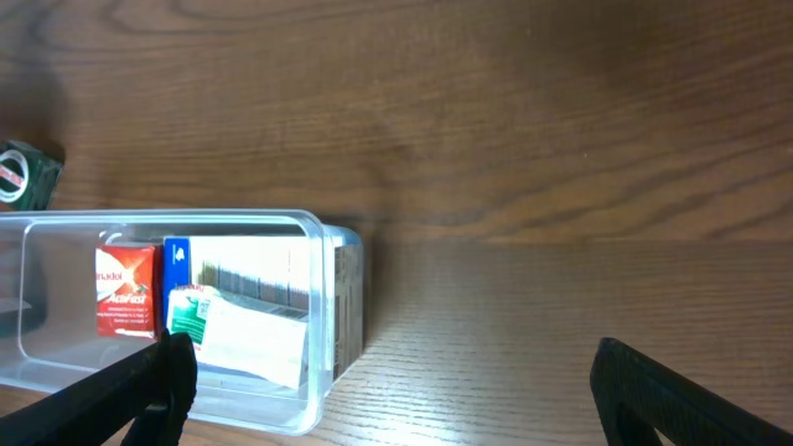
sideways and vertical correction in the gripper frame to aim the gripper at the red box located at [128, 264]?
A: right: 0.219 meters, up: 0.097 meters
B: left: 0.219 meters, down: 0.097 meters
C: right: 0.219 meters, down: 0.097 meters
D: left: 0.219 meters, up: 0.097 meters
B

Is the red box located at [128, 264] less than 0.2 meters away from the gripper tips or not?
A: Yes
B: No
B

